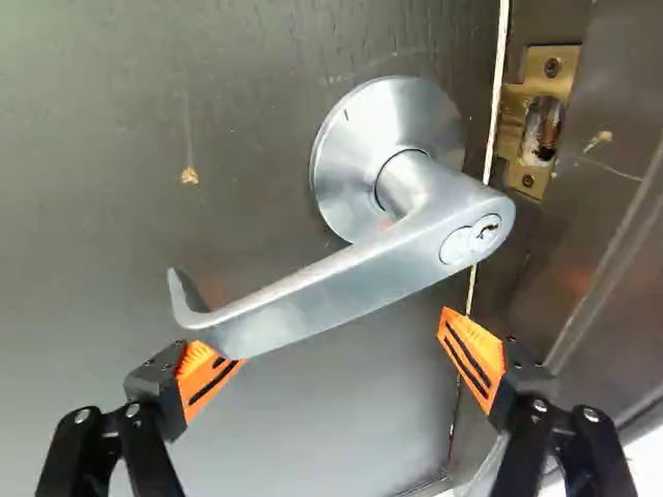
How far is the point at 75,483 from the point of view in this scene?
73 millimetres

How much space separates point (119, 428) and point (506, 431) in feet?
0.531

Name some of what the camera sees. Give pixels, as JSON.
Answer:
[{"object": "brass strike plate", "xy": [539, 118]}]

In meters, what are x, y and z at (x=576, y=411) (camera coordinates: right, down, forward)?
(0.102, 0.066, 0.103)

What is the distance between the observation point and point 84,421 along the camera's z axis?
0.303 ft

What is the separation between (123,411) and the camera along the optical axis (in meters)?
0.100

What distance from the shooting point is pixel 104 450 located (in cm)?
9.4

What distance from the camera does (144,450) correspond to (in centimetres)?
8.5

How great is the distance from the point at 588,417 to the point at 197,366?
0.173 metres

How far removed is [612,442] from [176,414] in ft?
0.576

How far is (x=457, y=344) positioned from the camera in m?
0.154

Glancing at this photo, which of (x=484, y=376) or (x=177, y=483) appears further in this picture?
(x=484, y=376)

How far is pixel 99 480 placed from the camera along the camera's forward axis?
0.277ft

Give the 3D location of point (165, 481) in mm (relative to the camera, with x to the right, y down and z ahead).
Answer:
(-56, 71, 76)

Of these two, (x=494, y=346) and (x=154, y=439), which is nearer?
(x=154, y=439)

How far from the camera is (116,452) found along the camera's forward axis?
10.0 centimetres
